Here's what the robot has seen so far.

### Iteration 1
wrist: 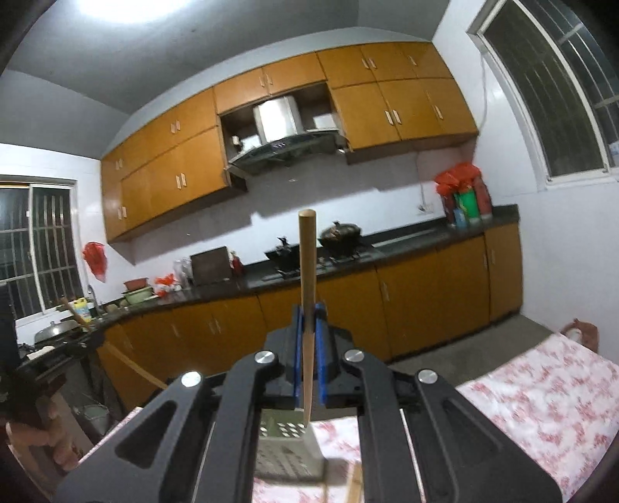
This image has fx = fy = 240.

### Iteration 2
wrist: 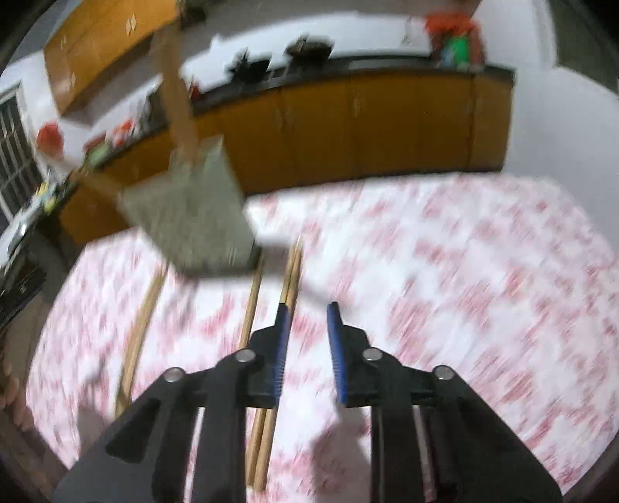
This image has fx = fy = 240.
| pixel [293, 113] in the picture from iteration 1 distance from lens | 5.2 ft |
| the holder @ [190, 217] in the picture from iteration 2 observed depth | 0.7 ft |
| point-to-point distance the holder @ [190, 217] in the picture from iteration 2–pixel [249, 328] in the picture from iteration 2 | 0.4 ft |
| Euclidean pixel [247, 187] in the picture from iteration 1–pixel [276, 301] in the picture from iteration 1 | 3.5 ft |
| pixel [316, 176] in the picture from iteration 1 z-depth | 6.3 ft |
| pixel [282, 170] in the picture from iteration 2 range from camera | 4.7 ft |
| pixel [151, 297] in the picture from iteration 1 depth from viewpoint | 6.5 ft |
